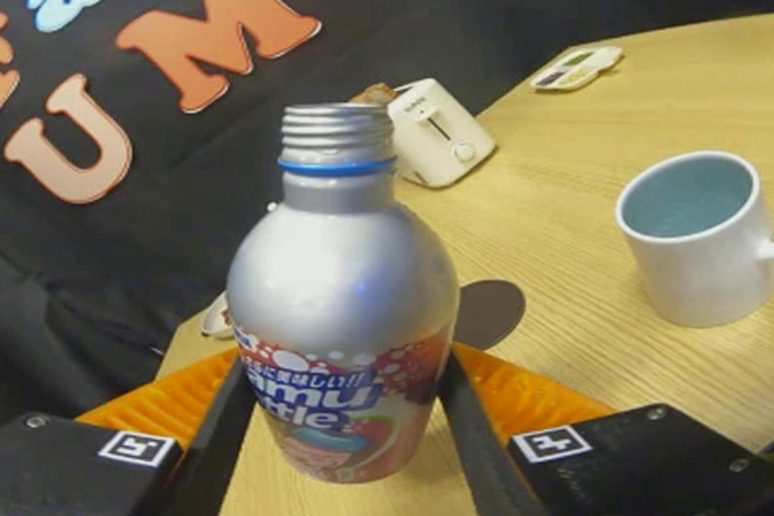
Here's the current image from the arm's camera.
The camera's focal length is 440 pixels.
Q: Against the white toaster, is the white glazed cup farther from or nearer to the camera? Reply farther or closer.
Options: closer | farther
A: closer
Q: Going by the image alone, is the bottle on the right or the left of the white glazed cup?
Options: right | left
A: left
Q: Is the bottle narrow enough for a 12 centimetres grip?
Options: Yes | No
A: Yes
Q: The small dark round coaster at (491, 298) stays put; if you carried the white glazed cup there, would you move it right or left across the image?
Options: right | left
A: left
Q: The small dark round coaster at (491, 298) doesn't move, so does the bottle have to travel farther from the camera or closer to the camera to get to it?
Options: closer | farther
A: farther
